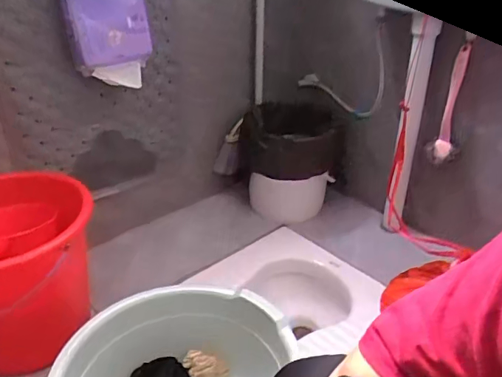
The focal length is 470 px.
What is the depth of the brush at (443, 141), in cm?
107.9
